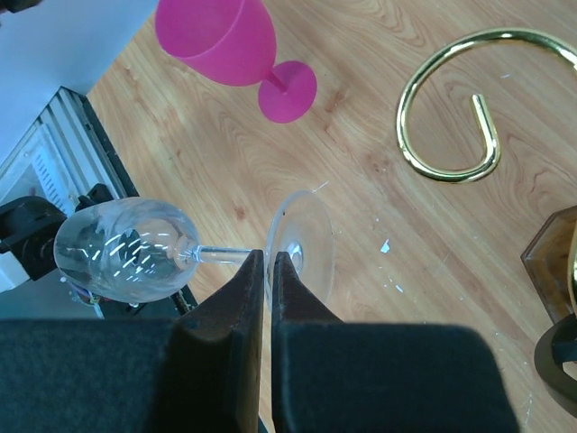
Seen from the camera, the spot at (221, 17) lies at a depth of 31 cm.
Seen from the camera, the spot at (368, 50) lies at a depth of 38 cm.
Seen from the camera, the spot at (506, 164) lies at a depth of 31 cm.
Seen from the camera, the spot at (145, 117) lies at a depth of 51 cm.
